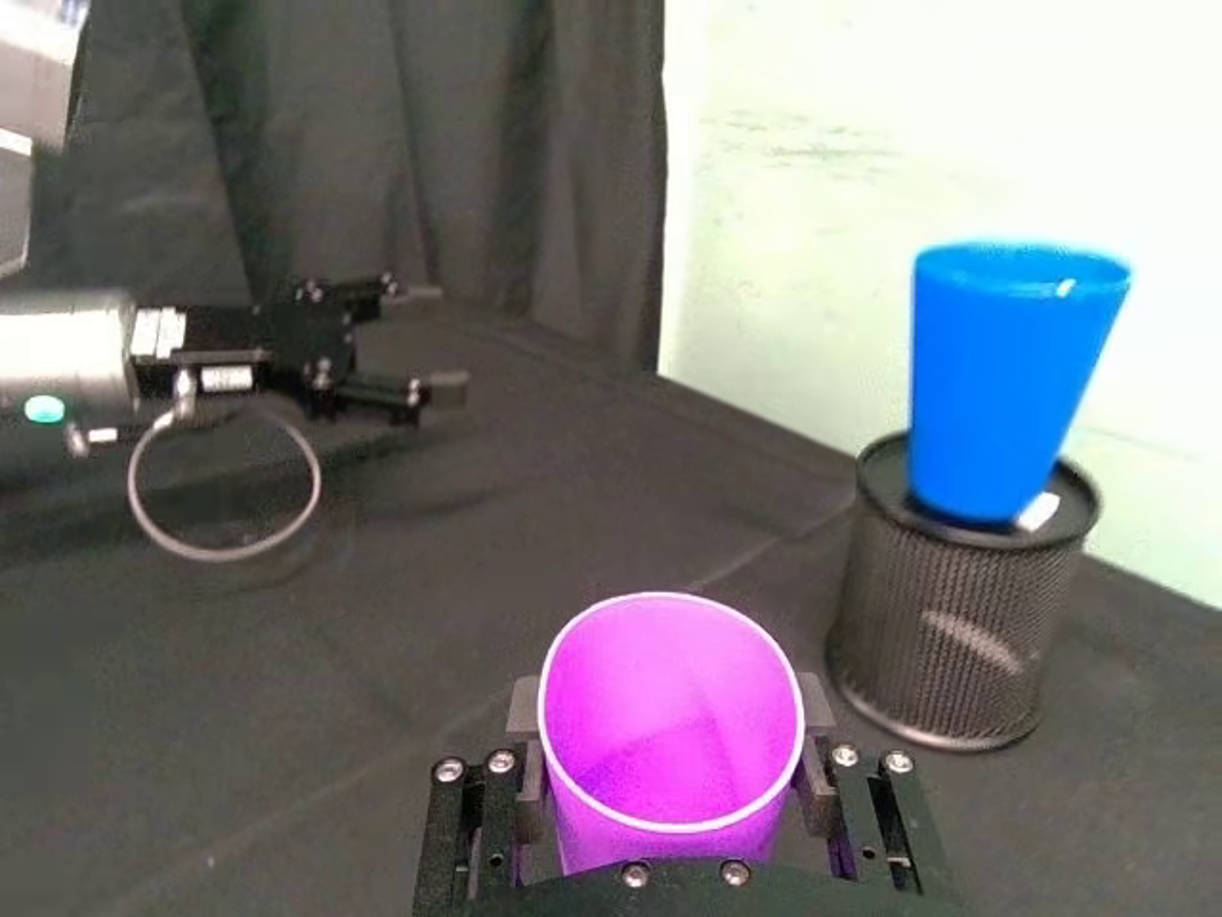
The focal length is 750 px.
viewer distance to the blue cup at (1012, 316): 21.3 cm.
the purple cup at (673, 721) range from camera: 17.2 cm.
the blue cup at (1012, 316) len: 9.3 cm.
